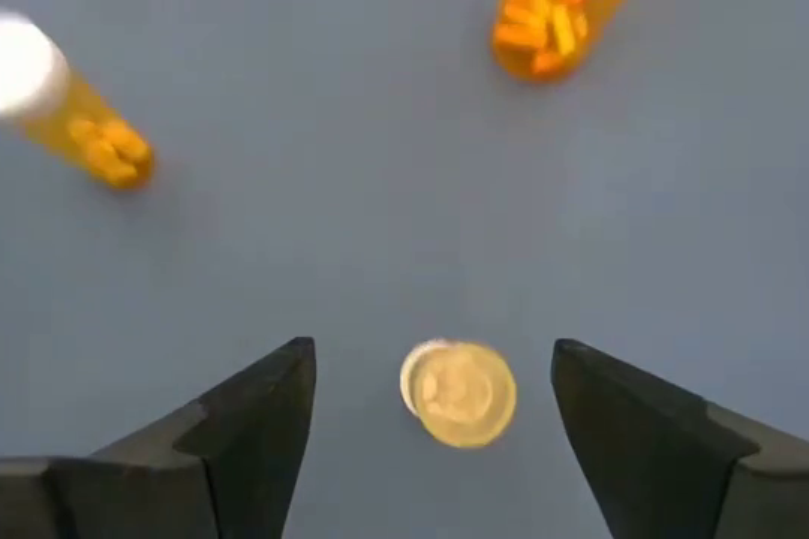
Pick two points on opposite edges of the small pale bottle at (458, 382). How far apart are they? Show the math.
True size ≈ 2.4 cm
Edge pixels: (458, 342), (458, 446)
Size in pixels = 446 - 342 = 104 px
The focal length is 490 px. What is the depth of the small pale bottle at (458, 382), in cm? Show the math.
Depth = focal length * true size / size in pixels = 490 * 2.4 / 104 = 11.3 cm
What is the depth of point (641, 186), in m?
0.178
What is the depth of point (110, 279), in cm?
17.1
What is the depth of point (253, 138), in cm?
18.1
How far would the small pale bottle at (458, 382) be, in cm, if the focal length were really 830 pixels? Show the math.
Depth = focal length * true size / size in pixels = 830 * 2.4 / 104 = 19.2 cm
